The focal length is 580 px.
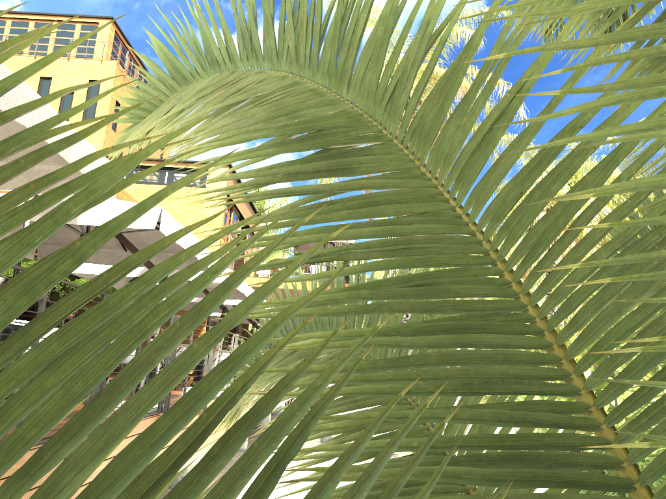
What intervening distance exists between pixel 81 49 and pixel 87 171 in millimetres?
31739

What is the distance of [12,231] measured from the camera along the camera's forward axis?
691 cm

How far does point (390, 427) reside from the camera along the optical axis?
1.15 metres

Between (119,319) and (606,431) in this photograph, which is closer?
(119,319)

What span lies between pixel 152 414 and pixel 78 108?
5490 millimetres

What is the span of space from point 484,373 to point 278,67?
0.90m

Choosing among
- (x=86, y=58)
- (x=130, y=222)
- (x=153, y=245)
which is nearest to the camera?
(x=130, y=222)

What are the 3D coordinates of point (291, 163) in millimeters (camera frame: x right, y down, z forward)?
(-64, -116, 891)

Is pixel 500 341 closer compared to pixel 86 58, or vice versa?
pixel 500 341

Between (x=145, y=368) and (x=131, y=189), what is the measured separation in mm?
20483

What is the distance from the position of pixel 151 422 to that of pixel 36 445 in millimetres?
2102

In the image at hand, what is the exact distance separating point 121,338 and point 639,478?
0.48 m

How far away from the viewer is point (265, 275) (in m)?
21.4

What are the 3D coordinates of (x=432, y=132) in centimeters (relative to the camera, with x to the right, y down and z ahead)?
(15, -16, 85)

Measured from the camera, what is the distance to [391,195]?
81 cm

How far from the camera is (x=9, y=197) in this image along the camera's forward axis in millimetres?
483

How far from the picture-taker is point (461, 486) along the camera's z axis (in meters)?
0.99

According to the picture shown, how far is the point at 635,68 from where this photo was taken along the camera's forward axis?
721 millimetres

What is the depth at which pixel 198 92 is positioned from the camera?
4.77 feet

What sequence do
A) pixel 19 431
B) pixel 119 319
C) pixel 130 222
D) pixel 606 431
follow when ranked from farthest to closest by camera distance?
pixel 606 431 → pixel 130 222 → pixel 119 319 → pixel 19 431

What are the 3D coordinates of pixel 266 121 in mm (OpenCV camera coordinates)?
(-119, -208, 1026)

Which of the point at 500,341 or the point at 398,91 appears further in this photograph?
the point at 398,91

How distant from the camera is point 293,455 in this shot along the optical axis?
42 centimetres
